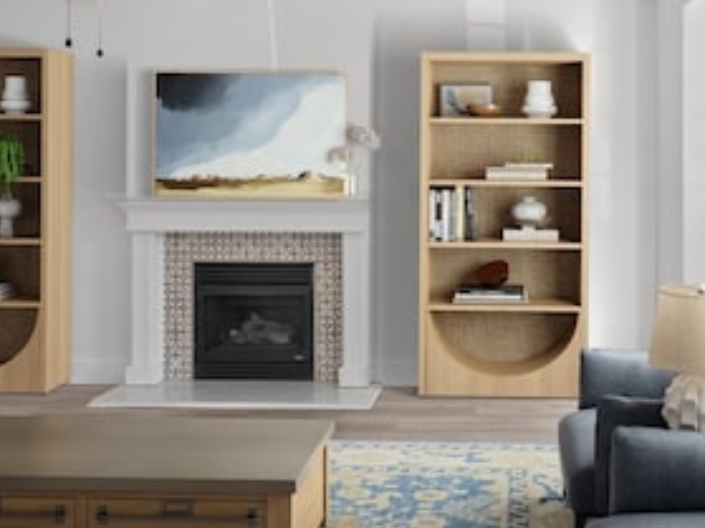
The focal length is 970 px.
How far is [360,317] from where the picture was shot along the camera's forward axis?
5976 mm

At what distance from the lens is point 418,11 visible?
5850mm

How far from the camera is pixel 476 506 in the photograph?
3.93 meters

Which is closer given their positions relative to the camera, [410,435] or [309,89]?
[410,435]

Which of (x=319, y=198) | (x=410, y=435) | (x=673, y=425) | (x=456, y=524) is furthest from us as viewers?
(x=319, y=198)

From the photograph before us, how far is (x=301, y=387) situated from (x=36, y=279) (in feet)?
6.02

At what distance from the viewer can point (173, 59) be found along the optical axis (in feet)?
20.1

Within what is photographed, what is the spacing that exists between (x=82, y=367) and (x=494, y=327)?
2.56m

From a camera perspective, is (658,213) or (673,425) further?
(658,213)

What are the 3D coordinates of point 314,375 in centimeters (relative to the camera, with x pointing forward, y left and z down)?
(618, 21, 67)

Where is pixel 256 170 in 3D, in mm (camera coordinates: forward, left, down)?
(6013, 569, -578)

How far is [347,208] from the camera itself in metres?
5.88

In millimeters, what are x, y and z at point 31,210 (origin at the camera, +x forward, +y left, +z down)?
(6437, 1982, -356)

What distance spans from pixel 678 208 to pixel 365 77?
81.7 inches

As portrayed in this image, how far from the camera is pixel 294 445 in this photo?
11.6 ft

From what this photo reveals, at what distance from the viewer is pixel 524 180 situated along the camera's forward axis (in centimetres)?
562

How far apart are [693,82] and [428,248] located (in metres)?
1.81

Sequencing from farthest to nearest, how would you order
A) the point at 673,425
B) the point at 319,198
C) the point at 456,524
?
1. the point at 319,198
2. the point at 456,524
3. the point at 673,425

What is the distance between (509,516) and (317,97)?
3013 mm

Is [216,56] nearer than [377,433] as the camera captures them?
No

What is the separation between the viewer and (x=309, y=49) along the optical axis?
599 centimetres

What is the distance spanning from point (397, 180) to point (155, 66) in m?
1.66

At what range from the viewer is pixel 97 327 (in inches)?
252
